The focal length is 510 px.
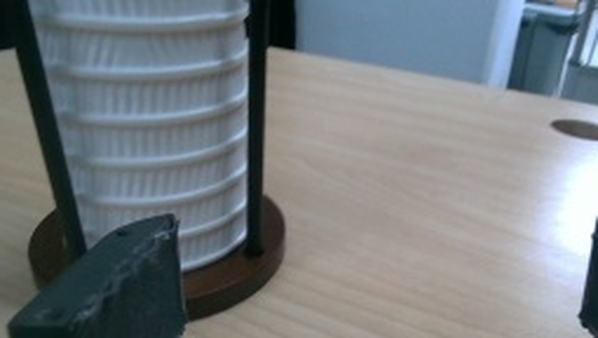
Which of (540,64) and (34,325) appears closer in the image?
(34,325)

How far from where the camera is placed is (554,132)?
0.392 meters

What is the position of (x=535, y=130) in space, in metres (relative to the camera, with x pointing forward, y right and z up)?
(0.398, 0.190, 0.031)

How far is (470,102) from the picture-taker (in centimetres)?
45.7

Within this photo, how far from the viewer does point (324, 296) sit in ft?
0.672

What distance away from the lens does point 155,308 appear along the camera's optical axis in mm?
85

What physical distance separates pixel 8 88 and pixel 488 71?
65.69 inches

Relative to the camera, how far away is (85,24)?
6.17 inches

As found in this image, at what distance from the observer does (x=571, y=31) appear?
216.2cm

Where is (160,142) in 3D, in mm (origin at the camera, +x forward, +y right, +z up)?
(175, -45, 9)

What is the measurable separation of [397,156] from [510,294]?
0.148 metres

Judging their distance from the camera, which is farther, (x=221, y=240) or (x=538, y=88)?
(x=538, y=88)

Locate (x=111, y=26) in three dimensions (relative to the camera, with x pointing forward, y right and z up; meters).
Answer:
(0.156, -0.054, 0.041)

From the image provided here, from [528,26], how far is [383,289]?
2.340 meters

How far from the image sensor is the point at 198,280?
0.195 m

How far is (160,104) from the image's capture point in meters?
0.171

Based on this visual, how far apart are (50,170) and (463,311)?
159 mm

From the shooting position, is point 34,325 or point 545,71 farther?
point 545,71

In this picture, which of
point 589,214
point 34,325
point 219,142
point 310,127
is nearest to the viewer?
point 34,325

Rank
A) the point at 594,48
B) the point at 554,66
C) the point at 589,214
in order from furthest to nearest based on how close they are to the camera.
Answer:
the point at 554,66 → the point at 594,48 → the point at 589,214

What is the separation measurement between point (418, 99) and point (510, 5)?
1611 millimetres

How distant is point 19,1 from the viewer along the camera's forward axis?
15.0cm

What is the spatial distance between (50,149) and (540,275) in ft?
0.665
